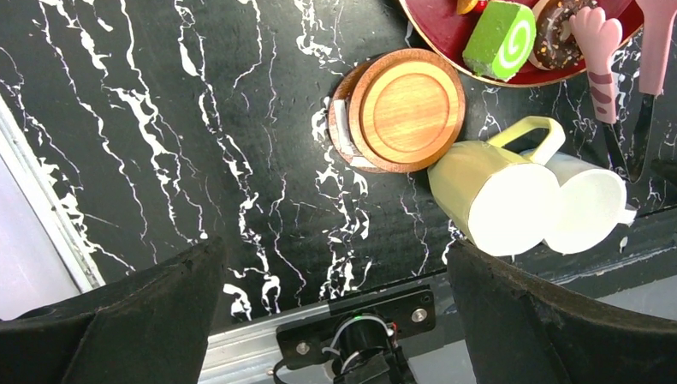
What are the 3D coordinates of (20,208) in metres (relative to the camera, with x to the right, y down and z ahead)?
(-0.295, 0.016, 0.341)

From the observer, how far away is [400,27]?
0.335 meters

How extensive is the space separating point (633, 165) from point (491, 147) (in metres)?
0.249

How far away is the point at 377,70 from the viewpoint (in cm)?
31.0

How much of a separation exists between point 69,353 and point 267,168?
0.995ft

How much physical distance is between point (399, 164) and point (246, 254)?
18.6 centimetres

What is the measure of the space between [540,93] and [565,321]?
37.9 centimetres

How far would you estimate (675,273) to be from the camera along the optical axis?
1.749ft

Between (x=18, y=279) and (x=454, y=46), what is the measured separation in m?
0.459

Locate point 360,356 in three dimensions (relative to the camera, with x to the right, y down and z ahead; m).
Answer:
(0.023, 0.172, 0.383)

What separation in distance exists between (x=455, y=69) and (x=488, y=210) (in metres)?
0.144

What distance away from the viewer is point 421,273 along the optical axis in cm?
44.6

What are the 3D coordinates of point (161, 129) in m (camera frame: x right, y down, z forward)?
(-0.158, -0.056, 0.330)

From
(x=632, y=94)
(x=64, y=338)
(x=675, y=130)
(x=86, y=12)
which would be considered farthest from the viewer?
(x=675, y=130)

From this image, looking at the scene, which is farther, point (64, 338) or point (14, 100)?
point (14, 100)

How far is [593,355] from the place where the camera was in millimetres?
62

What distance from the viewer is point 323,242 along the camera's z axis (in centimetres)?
40.5

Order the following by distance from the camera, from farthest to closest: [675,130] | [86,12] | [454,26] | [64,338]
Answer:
[675,130], [454,26], [86,12], [64,338]

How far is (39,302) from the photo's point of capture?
1.180 feet

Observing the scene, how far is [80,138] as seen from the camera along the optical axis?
0.321 meters

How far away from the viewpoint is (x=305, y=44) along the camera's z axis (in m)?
0.326

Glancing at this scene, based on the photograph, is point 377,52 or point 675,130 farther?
point 675,130

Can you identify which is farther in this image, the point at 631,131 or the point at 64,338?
the point at 631,131
